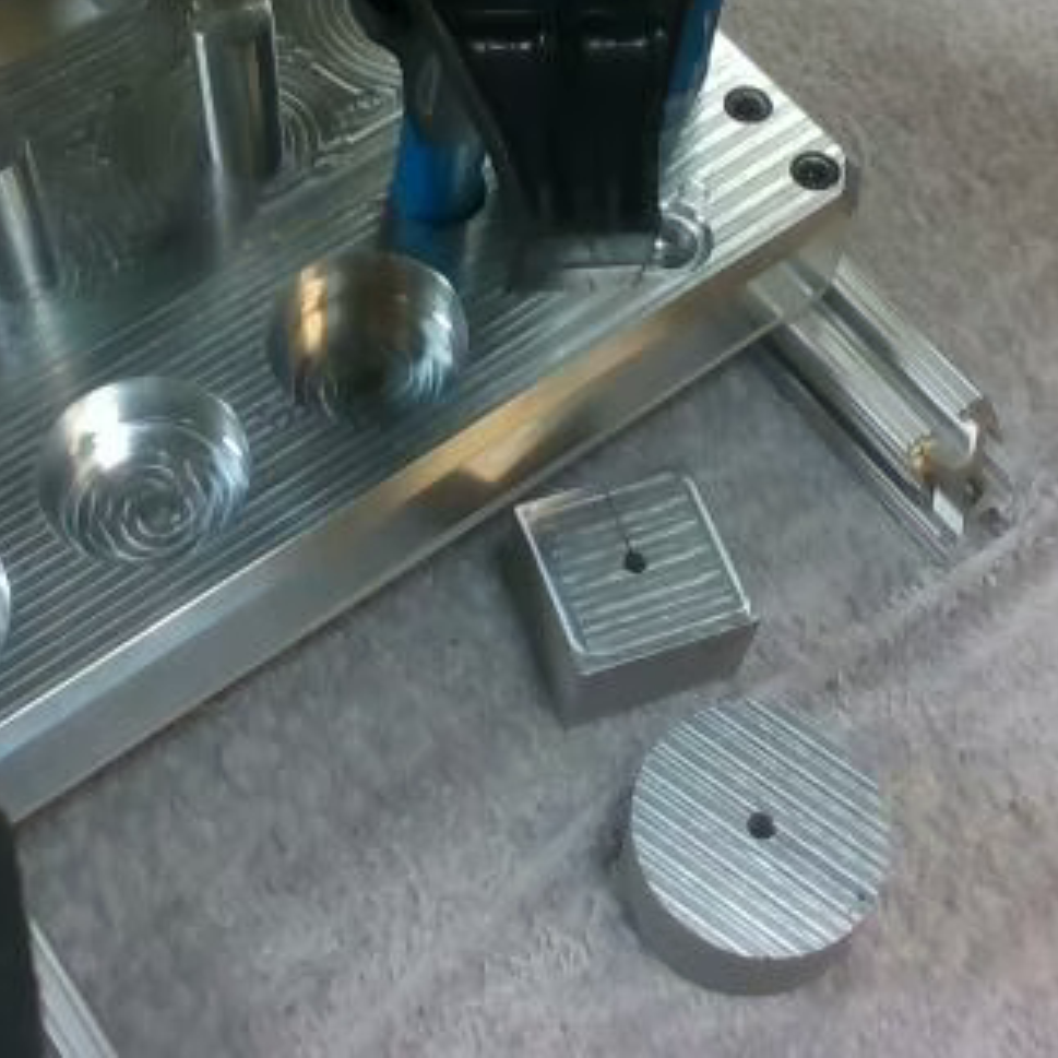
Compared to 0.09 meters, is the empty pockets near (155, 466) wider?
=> No
